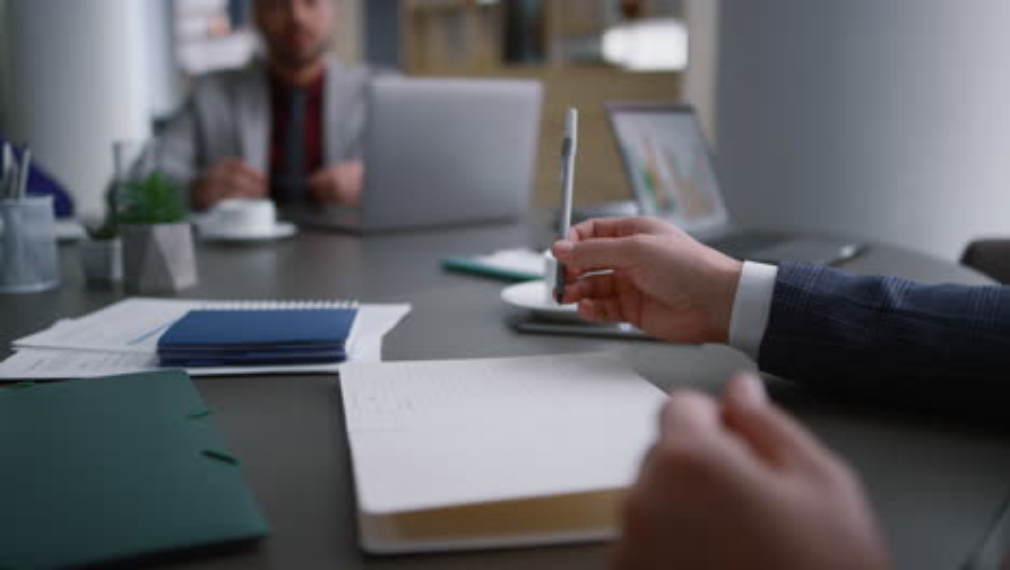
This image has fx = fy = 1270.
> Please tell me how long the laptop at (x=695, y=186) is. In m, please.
0.33
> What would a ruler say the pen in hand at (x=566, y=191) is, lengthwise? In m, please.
0.16
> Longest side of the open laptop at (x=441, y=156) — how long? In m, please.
0.36
